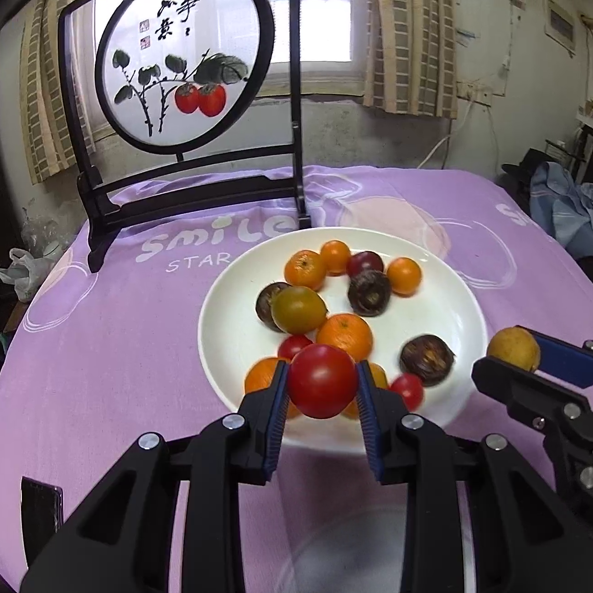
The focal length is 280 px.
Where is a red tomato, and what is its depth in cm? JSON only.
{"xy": [321, 375], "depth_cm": 10.1}
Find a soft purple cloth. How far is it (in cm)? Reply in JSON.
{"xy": [101, 367], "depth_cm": 21.8}
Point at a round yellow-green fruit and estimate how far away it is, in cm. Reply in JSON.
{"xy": [512, 345], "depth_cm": 9.8}
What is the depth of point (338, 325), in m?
0.212
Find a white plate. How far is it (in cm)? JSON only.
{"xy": [233, 338], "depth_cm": 24.1}
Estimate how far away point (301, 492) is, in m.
0.161
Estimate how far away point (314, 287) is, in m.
0.276
